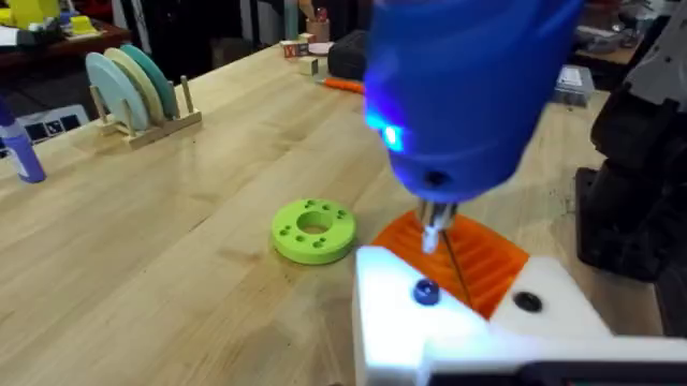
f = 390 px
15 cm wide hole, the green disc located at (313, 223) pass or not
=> yes
